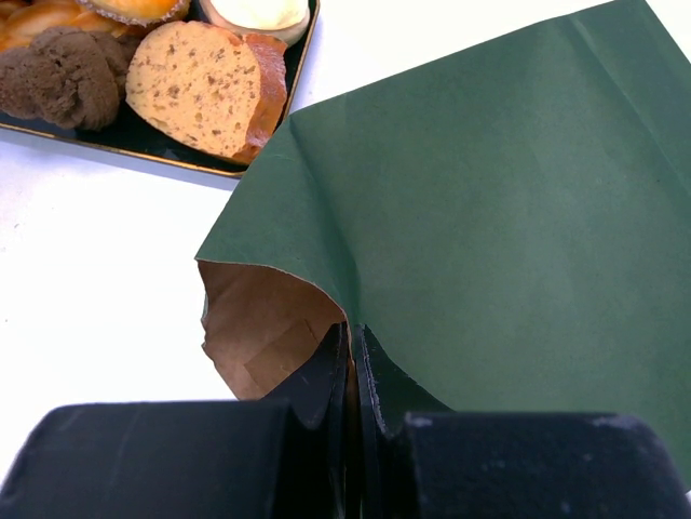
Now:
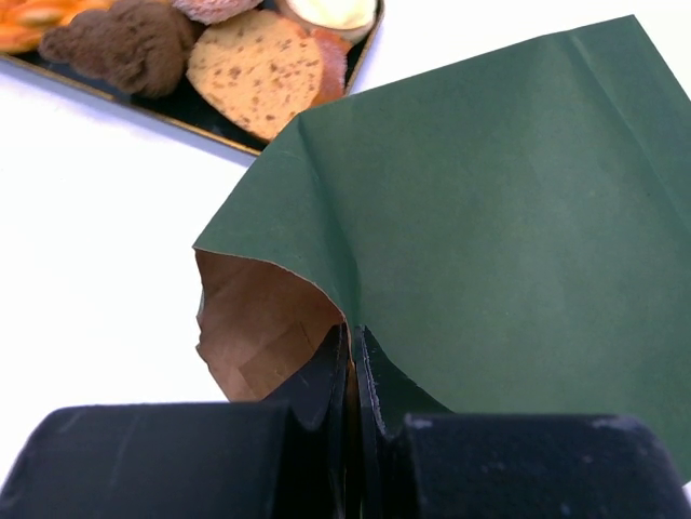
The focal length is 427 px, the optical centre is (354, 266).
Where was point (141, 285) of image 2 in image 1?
[113, 323]
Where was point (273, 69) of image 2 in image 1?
[211, 82]
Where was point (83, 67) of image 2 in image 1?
[13, 109]
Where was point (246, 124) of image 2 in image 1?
[194, 143]
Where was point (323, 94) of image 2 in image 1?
[265, 100]
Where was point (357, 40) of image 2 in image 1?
[294, 39]
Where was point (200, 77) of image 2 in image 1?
[140, 101]
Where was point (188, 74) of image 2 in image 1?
[127, 100]
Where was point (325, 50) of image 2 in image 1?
[260, 54]
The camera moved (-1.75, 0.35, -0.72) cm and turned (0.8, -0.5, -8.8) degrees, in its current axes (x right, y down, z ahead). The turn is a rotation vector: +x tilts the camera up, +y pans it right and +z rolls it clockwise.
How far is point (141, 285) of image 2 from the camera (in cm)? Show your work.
In image 1: (113, 323)
Lens distortion: small
Without the rotation = (113, 323) rotated by (-0.8, 0.5, 8.8) degrees = (111, 292)
Shift in x = 111 - 141 = -30 px
Pixels from centre = 111 - 354 = -243 px
Depth = (focal length * move right - pixels from centre * move ahead) / shift = (427 * (-1.75) - (-243) * (-0.72)) / (-30) = (-747.25 - 174.96) / (-30) = -922.21 / (-30) = 30.7 cm
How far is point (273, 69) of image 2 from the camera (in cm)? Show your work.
In image 1: (211, 82)
Lens distortion: small
Without the rotation = (211, 82) rotated by (-0.8, 0.5, 8.8) degrees = (245, 70)
Shift in x = 245 - 273 = -28 px
Pixels from centre = 245 - 354 = -109 px
Depth = (focal length * move right - pixels from centre * move ahead) / shift = (427 * (-1.75) - (-109) * (-0.72)) / (-28) = (-747.25 - 78.48) / (-28) = -825.73 / (-28) = 29.5 cm
